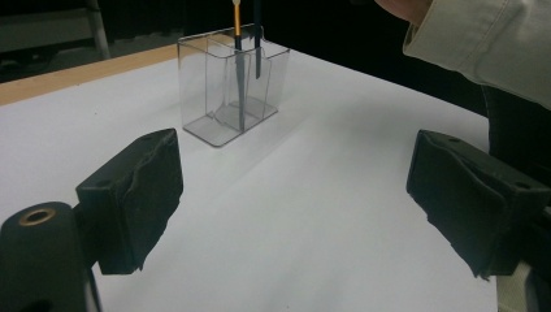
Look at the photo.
As the crow flies, the holder located at (230,85) to the surface at (356,242) is 19 centimetres.
Ranking the surface at (200,293) and the surface at (252,70) by depth, the farther comes out as the surface at (252,70).
Of the surface at (347,35) and the holder located at (230,85), the more remote from the camera is the surface at (347,35).
From where the picture was taken, the surface at (298,57) is about 58 centimetres away.
